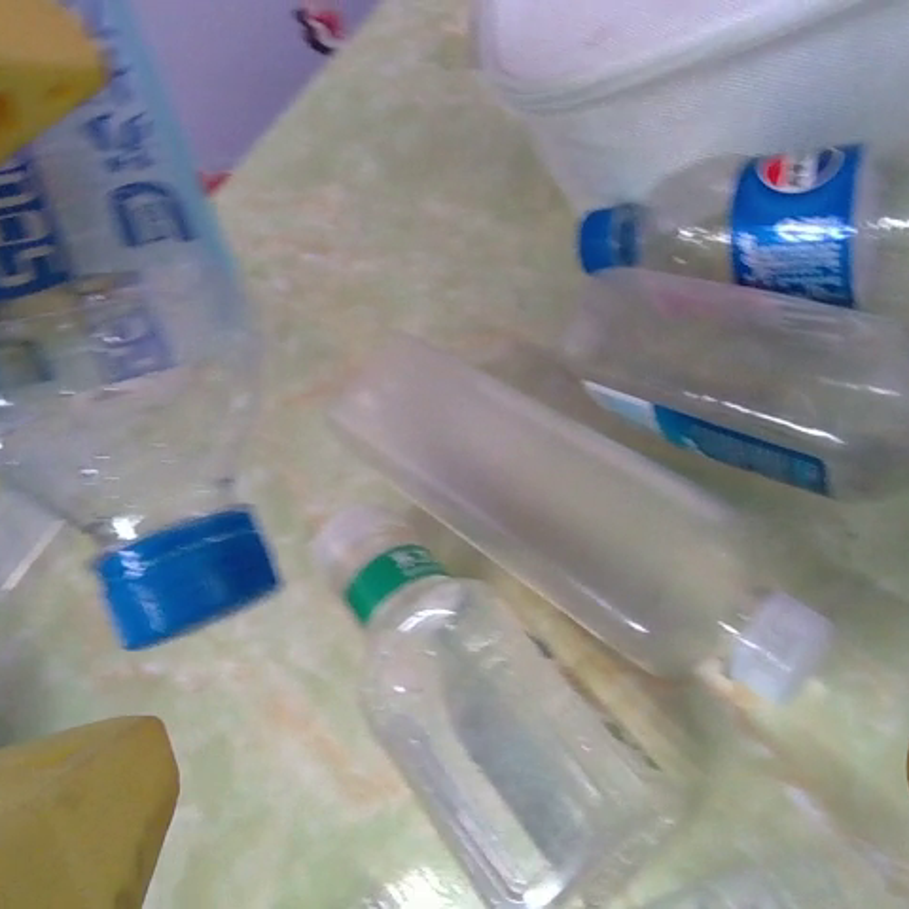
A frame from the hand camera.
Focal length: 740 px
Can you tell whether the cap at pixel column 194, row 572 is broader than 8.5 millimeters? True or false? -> true
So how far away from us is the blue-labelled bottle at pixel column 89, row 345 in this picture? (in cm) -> About 13.4 centimeters.
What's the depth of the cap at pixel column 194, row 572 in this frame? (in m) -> I'd say 0.139 meters.
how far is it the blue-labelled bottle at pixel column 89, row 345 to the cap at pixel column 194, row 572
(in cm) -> It's about 4.6 centimeters.
